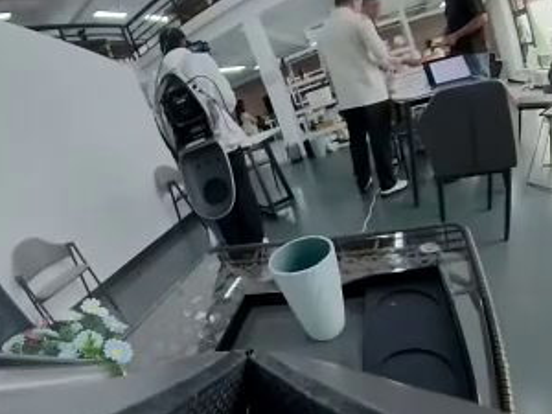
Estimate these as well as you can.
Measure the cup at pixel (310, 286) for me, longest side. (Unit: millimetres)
133 millimetres
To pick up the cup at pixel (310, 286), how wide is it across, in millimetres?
67 millimetres
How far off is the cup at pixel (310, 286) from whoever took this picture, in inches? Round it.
11 inches
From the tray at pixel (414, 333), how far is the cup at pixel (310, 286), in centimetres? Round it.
13 centimetres
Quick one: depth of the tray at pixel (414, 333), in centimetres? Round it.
26 centimetres
